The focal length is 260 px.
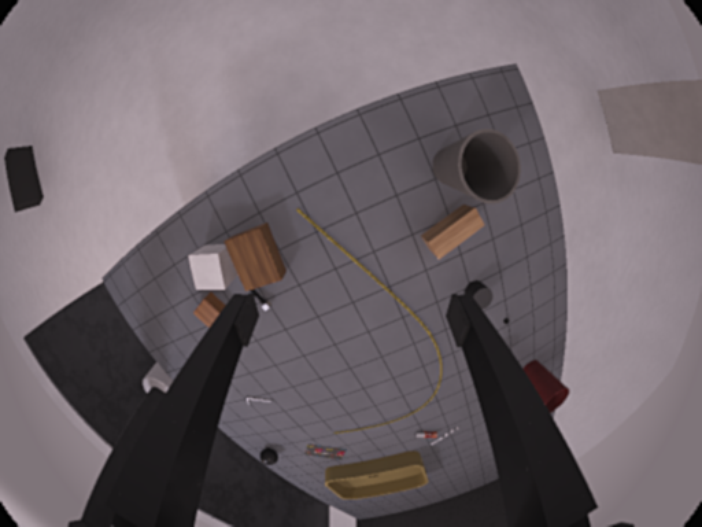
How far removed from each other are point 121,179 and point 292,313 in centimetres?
112.7

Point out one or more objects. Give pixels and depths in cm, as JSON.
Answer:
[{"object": "cup", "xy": [480, 166], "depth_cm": 25.9}, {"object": "cap", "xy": [479, 293], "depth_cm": 31.9}, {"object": "block", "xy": [255, 257], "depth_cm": 28.9}, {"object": "bolt", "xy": [261, 299], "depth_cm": 33.3}]

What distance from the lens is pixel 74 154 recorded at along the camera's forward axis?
0.726m

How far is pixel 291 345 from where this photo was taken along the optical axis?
1.211 ft

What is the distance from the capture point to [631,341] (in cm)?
129.0

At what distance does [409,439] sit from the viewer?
467mm

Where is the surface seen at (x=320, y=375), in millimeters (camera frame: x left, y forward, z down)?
(49, 391, 177)

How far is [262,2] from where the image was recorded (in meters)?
0.606

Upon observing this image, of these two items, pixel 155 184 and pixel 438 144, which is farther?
pixel 155 184

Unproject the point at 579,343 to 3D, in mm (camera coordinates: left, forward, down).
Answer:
(-1484, 1202, 521)

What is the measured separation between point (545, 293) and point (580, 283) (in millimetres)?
1155

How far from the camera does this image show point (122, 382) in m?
0.378

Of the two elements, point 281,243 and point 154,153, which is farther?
point 154,153

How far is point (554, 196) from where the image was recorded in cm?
30.3

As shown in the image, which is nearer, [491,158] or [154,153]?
[491,158]

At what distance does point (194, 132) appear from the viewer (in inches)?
30.63

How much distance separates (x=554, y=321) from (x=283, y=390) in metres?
0.506

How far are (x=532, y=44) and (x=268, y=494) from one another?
6.487 feet
